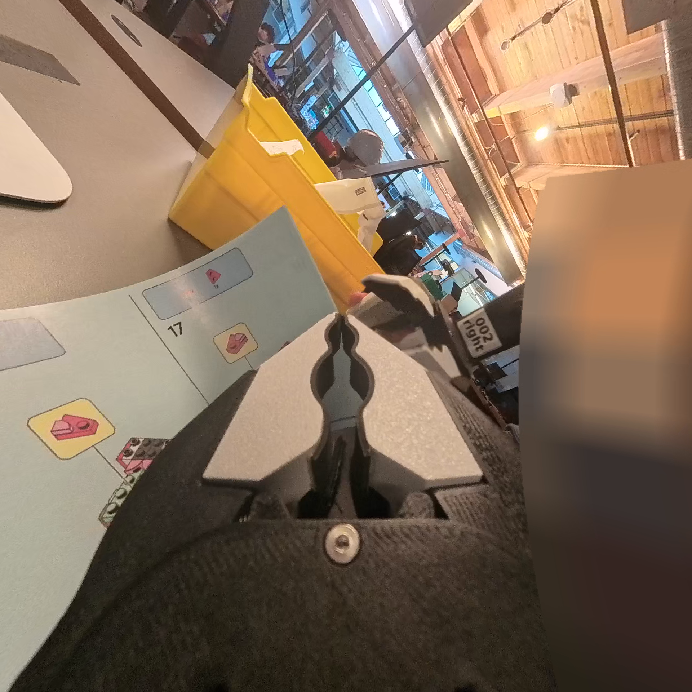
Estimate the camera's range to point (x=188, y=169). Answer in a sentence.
In this image, the depth of point (x=188, y=169) is roughly 1.0 feet.
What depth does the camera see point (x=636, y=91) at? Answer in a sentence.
From the viewpoint of this photo, point (x=636, y=91) is 9.3 feet away.
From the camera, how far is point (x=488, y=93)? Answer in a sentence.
From where the picture was taken, point (x=488, y=93) is about 15.9 feet away.
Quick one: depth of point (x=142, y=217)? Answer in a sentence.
The depth of point (x=142, y=217) is 0.7 feet.
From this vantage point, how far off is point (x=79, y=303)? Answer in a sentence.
The distance from the camera to point (x=79, y=303) is 0.4 feet.
